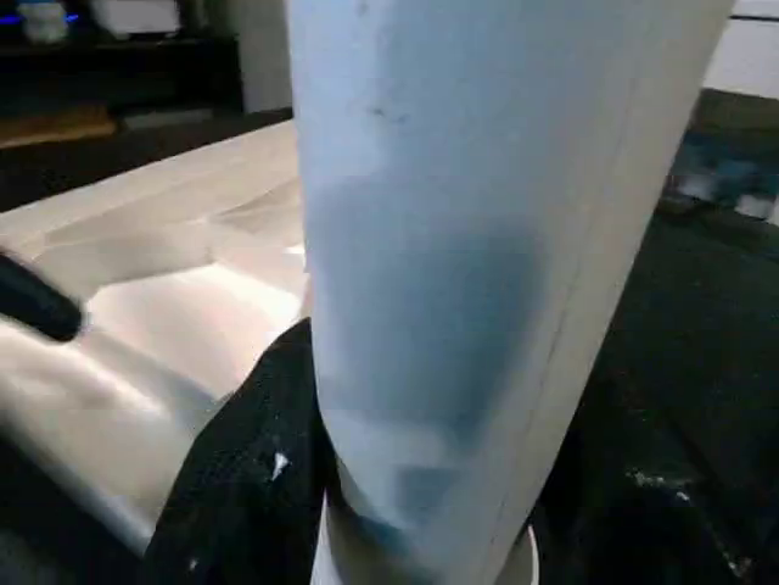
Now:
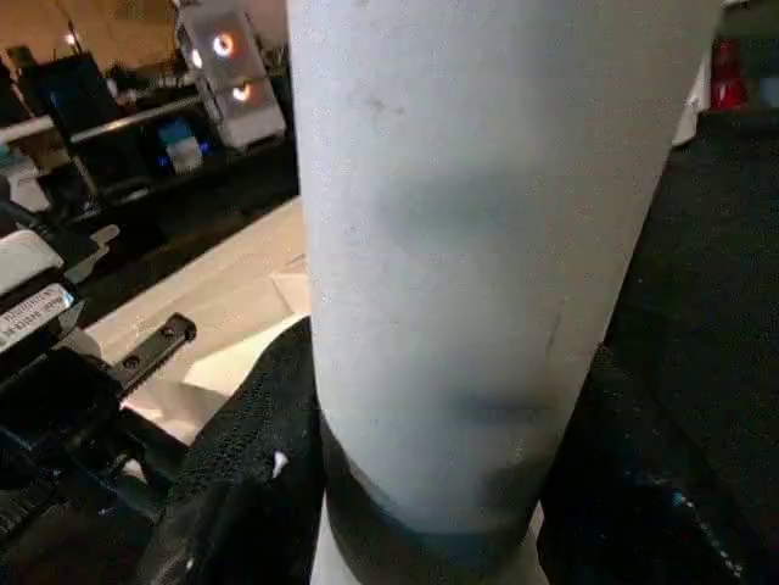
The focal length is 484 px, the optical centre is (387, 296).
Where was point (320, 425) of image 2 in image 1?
on the gripper
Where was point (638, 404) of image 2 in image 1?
on the gripper
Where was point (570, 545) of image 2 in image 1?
on the gripper
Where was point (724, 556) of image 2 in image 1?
on the gripper
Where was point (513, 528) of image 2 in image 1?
on the gripper
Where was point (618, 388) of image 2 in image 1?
on the gripper
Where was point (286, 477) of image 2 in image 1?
on the gripper
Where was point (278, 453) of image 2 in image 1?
on the gripper
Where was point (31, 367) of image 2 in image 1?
out of view
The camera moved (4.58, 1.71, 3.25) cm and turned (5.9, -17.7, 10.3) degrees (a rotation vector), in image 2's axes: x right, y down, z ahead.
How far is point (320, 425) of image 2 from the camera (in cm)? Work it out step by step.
Same point in image 1: it moves with the camera, so can't triangulate
Depth by eye ≈ 7.3 cm
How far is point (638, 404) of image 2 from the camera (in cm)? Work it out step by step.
Same point in image 1: it moves with the camera, so can't triangulate
Depth by eye ≈ 7.1 cm
